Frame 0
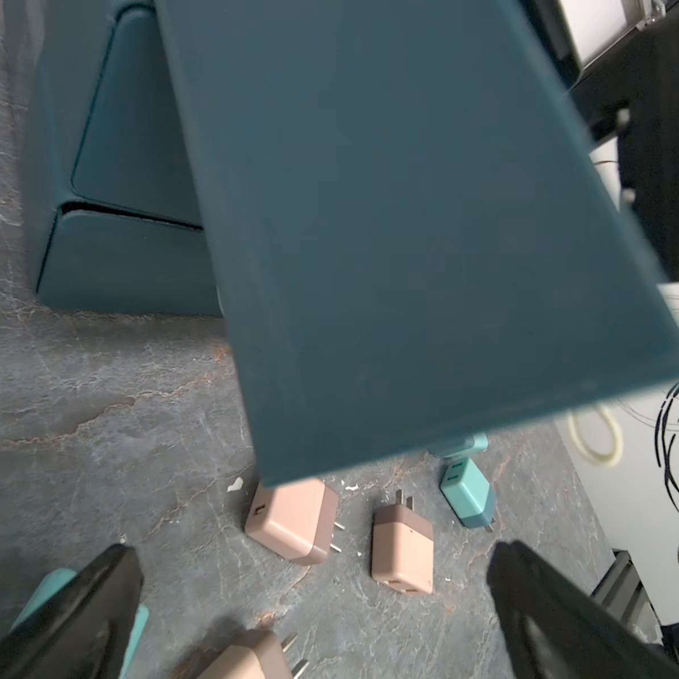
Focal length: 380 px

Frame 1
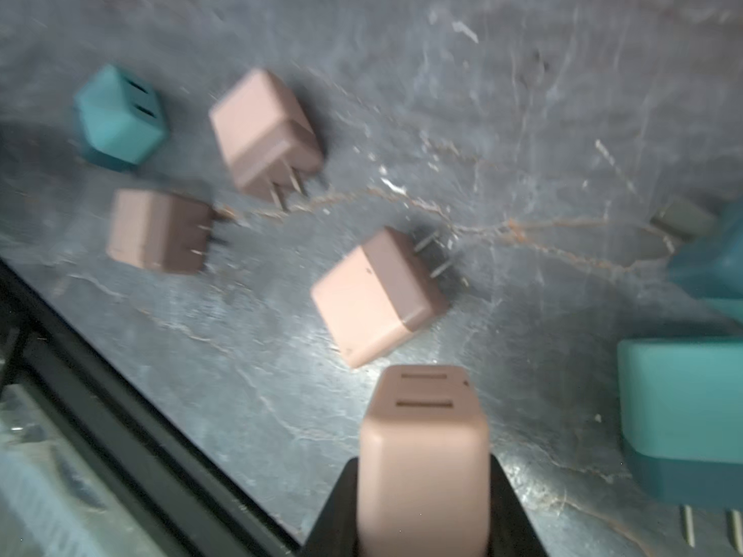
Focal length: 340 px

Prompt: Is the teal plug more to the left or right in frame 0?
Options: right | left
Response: right

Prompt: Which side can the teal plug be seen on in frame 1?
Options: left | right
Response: left

